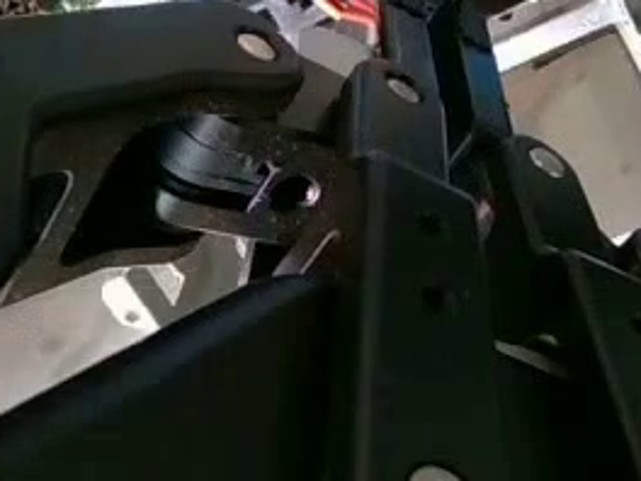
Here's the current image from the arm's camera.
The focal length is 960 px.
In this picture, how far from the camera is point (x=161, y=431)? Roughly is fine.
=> Roughly 7 centimeters
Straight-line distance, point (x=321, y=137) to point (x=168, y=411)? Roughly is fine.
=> Roughly 5 centimeters
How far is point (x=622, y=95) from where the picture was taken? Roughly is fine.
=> Roughly 25 centimeters
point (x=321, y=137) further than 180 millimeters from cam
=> No
